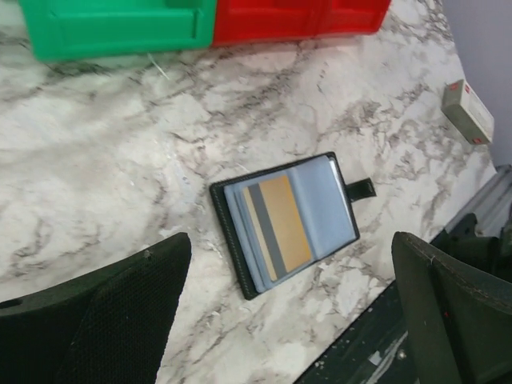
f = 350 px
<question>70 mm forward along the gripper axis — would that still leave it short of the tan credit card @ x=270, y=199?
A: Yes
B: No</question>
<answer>A</answer>
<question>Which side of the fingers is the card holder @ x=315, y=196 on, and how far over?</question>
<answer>Right by 16 mm</answer>
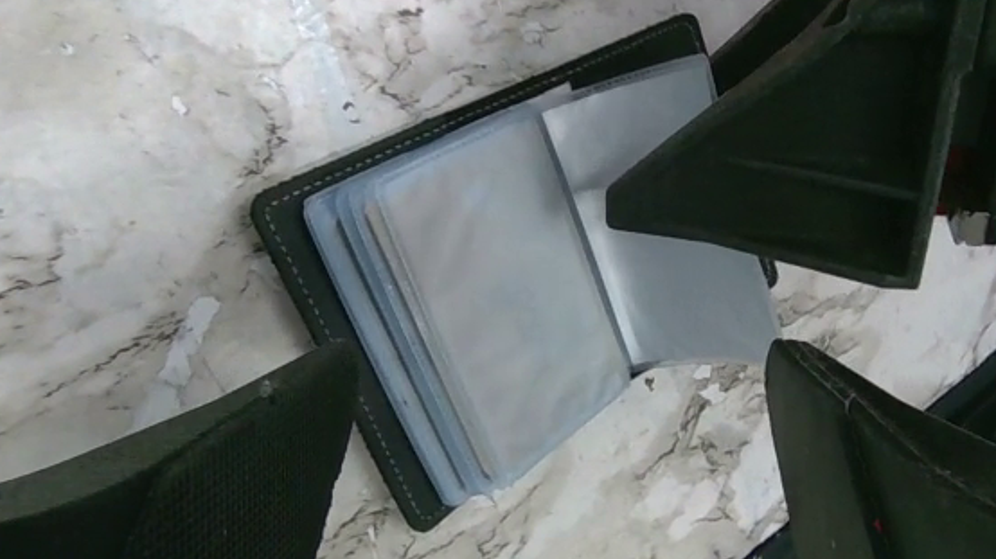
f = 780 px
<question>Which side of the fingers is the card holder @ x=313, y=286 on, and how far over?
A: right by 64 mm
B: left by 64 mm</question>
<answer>B</answer>
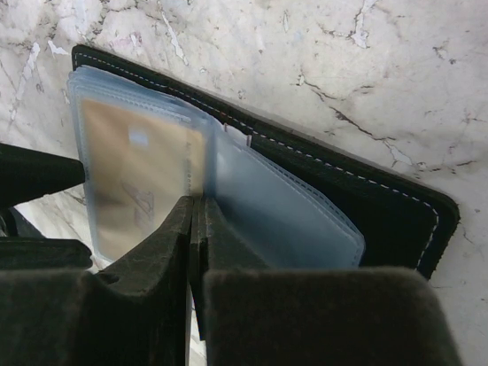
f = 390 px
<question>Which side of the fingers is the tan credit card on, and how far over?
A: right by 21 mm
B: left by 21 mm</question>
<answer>B</answer>
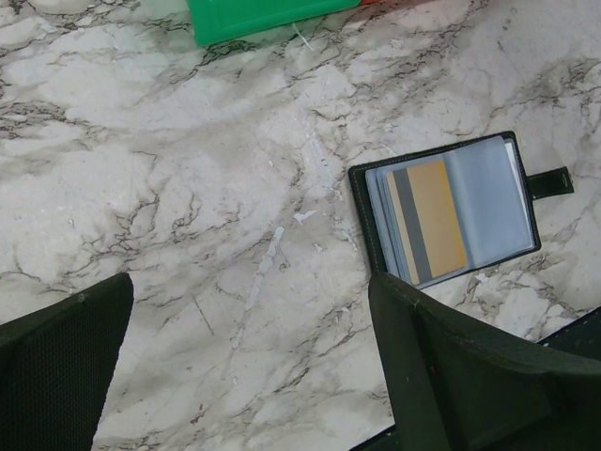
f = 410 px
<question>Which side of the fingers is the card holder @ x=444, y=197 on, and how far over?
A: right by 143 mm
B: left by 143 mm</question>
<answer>A</answer>
